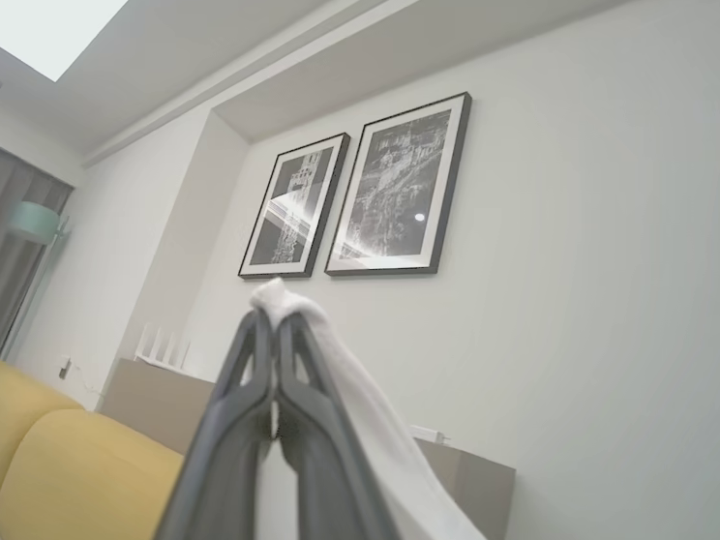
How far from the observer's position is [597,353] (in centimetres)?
108.3

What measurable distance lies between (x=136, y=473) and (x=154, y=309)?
1.157 metres

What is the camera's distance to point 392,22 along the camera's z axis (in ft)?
5.403

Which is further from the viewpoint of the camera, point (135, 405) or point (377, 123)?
point (377, 123)

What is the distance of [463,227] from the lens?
1.424 meters

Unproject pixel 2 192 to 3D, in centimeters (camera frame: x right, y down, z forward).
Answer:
(-263.0, -59.2, 308.1)

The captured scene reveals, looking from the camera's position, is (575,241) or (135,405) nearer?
(575,241)

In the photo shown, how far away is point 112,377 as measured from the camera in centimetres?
179.9

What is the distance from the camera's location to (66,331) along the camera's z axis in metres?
2.294

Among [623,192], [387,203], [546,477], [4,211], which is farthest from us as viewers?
[4,211]

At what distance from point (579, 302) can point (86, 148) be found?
11.733 feet

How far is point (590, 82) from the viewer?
4.542 ft

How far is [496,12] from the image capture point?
60.49 inches

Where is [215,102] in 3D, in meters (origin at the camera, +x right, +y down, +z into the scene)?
(-0.712, -0.838, 2.278)

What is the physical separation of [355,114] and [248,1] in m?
0.676

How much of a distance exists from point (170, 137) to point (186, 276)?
2.859 feet

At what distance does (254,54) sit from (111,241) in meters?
1.245

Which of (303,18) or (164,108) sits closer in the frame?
(303,18)

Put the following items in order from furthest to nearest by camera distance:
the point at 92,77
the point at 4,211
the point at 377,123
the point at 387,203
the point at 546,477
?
the point at 4,211
the point at 92,77
the point at 377,123
the point at 387,203
the point at 546,477

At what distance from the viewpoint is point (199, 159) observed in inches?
87.09

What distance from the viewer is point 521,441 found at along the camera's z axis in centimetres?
108.8

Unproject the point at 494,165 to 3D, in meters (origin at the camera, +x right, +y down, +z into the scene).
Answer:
(0.376, -0.301, 1.457)

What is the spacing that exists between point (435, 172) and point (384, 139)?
304 mm
